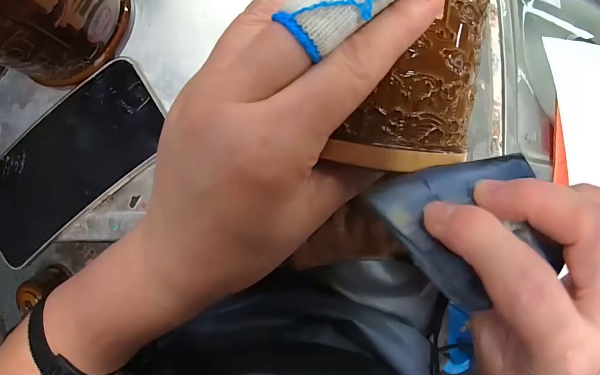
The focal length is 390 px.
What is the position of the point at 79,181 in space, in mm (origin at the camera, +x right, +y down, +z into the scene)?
(-229, -14, 357)

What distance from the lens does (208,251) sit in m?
0.14

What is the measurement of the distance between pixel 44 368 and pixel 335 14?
232mm

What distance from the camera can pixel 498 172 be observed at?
5.85 inches

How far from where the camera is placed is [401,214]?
0.14 m

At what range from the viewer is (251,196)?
12.6 centimetres

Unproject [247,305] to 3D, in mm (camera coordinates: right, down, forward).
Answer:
(-45, 99, 317)

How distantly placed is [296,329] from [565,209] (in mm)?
241

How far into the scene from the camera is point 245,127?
0.12m

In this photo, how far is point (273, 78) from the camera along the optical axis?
0.385ft

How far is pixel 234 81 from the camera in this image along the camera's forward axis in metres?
0.12

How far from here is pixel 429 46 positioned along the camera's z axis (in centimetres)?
13.5

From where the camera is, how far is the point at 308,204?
15.1 centimetres

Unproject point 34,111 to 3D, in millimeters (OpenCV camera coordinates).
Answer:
(-192, -63, 230)
